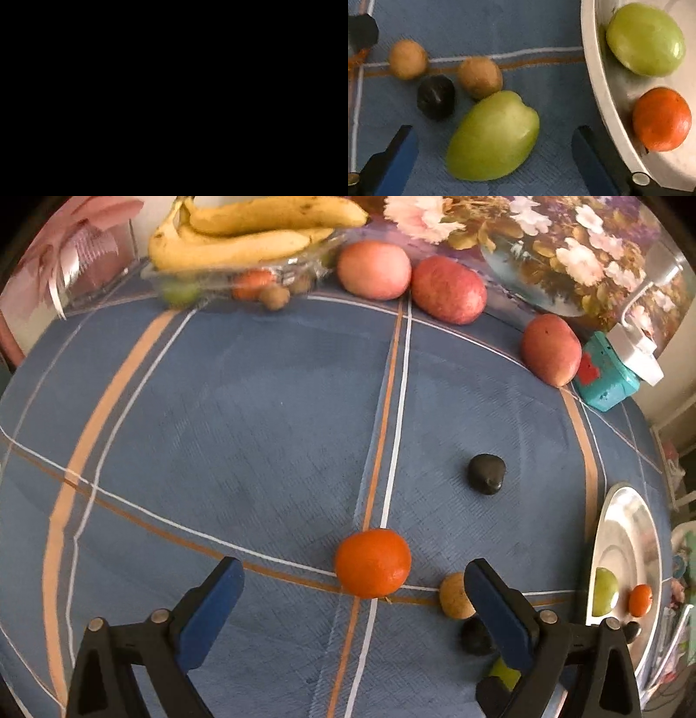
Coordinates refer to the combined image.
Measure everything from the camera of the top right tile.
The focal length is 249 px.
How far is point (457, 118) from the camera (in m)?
0.14
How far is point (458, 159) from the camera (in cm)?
11.2
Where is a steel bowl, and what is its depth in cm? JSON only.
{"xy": [592, 12], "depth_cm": 11.8}
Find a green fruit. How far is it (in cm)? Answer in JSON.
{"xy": [645, 39], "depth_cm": 11.0}
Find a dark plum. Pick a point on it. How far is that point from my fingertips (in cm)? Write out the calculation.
Where the fingertips would meet: pixel (495, 132), depth ≈ 12.9 cm
Dark plum: pixel (436, 96), depth ≈ 13.3 cm
Ahead = object depth − fingertip depth = 13.3 − 12.9 = 0.4 cm
Right of the fingertips ≈ -3.2 cm
Down from the fingertips ≈ -1.8 cm
Total distance = √(ahead² + right² + down²) = √(0.4² + (-3.2)² + (-1.8)²) = 3.7 cm
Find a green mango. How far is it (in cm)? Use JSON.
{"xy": [493, 136], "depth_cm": 10.8}
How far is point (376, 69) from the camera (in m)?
0.17
